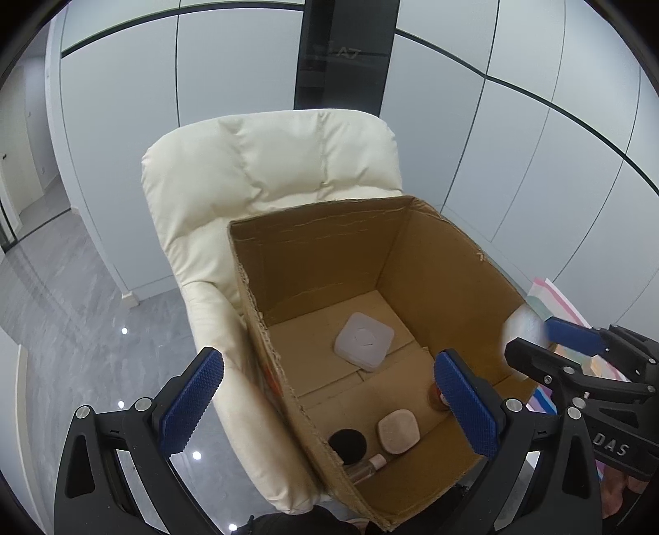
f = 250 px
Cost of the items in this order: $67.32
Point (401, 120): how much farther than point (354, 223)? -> Roughly 58.0 centimetres.
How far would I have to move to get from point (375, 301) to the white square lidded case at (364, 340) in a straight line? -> Roughly 11.5 centimetres.
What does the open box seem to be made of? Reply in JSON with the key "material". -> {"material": "cardboard"}
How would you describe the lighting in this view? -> Bright indoor lighting
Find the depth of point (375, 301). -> Roughly 48.5 centimetres.
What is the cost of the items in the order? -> $67.32
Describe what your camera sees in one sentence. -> Black grippers with blue ridged pads are on either side of an open cardboard box holding several small items, resting on a cream padded chair in a room with white panelled walls and a shiny grey floor.
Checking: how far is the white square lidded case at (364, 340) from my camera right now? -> Roughly 38.9 centimetres.
